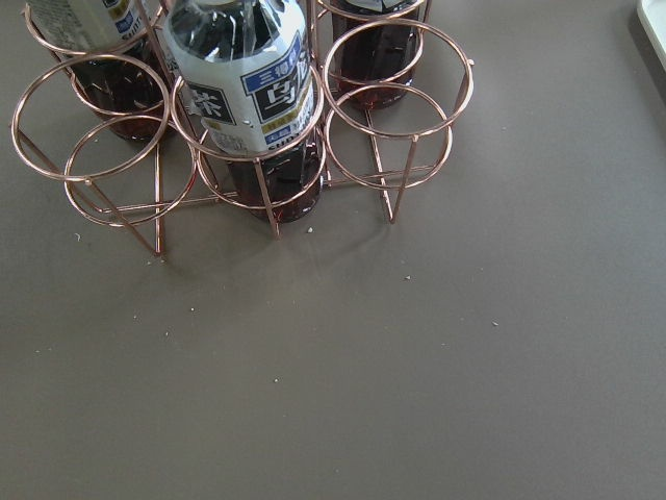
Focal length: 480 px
How far into the scene is pixel <142, 445>, counting from the camera (cm)?
31.3 cm
How far into the scene is pixel <589, 173>, counting from the camera (cm)?
38.8 cm
How far into the scene is pixel <55, 95>, counting from the camera (cm)?
41.9 cm
How far into the scene is pixel <311, 271>, counting from the camera (cm)?
35.9 cm
How far into the scene is pixel <304, 457>, counting from the camera (cm)?
31.2 cm
How far into the scene is pixel <300, 152>, counting from the camera (cm)?
28.8 cm
